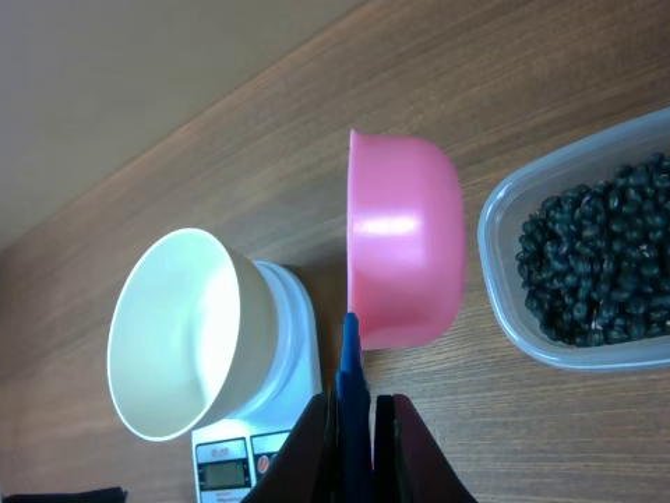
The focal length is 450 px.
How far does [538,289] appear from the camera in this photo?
261mm

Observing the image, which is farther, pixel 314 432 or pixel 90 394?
pixel 90 394

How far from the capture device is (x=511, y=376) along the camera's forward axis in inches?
11.84

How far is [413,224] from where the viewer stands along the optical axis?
0.127 meters

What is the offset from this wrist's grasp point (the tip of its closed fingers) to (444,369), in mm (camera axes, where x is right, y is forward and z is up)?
(76, 236, -53)

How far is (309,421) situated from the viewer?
0.258 ft

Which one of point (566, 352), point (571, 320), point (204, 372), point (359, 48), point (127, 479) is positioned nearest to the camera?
point (566, 352)

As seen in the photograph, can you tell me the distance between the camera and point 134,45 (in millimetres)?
514

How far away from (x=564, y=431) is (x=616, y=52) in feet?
0.868

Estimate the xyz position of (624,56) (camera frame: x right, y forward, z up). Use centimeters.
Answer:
(20.6, 30.6, 13.8)

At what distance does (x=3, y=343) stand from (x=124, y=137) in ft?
1.492

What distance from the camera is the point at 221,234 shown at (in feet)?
1.737

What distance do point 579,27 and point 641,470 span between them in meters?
0.308

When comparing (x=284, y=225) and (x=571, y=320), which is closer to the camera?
(x=571, y=320)

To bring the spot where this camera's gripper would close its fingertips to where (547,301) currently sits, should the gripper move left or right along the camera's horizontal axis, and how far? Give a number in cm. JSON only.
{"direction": "right", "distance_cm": 11.8}

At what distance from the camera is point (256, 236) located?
1.612 feet

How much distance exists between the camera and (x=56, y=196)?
30.66 inches

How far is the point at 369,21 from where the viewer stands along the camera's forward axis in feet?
1.540

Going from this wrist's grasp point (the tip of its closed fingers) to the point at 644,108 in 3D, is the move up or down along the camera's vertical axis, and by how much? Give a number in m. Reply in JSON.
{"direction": "up", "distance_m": 0.131}

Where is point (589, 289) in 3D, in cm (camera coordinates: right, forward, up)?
(13.9, 23.7, -2.1)

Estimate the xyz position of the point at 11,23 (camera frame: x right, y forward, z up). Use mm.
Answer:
(-328, 479, 233)

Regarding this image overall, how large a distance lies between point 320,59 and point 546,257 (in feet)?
1.151

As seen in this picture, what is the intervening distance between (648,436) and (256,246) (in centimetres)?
37.3

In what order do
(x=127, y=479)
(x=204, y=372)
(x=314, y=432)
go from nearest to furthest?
(x=314, y=432), (x=204, y=372), (x=127, y=479)

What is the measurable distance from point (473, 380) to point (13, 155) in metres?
0.699

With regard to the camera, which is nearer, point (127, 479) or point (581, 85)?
point (581, 85)

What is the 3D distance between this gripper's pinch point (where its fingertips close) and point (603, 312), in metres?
0.187
